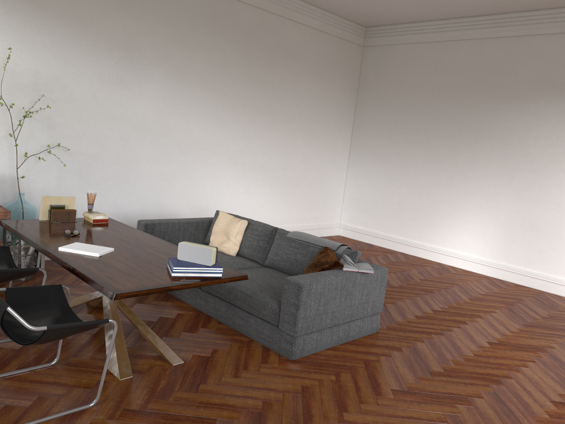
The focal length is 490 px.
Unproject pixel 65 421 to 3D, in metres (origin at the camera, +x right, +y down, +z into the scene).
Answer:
(-1.24, 1.14, 2.81)

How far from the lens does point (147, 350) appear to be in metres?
3.82

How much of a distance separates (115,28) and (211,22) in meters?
1.44

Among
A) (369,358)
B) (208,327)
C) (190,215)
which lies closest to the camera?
(369,358)

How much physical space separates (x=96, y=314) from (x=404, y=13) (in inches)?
263

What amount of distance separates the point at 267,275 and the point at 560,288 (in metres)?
4.64

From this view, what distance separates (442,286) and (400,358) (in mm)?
2857

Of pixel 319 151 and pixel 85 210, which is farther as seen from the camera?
pixel 319 151

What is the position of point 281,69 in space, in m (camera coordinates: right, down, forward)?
(-0.02, -2.49, 7.94)

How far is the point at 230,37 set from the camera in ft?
23.4

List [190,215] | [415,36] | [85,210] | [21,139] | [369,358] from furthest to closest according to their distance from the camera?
[415,36] > [190,215] > [85,210] > [21,139] > [369,358]

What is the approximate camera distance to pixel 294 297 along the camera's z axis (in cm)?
388

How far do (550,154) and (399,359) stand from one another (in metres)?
4.59

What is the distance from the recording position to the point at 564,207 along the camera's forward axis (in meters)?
6.94

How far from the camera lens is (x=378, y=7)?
25.7 feet

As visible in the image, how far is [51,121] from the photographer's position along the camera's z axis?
564 centimetres

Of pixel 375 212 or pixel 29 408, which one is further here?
pixel 375 212

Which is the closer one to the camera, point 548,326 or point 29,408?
point 29,408

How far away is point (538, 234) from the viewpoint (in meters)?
7.20

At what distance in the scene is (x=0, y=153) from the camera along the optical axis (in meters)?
5.35

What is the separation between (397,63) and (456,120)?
5.25 ft

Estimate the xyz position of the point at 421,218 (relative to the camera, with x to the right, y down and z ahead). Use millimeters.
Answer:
(2431, -66, 8535)

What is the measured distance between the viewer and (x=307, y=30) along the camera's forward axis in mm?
8173
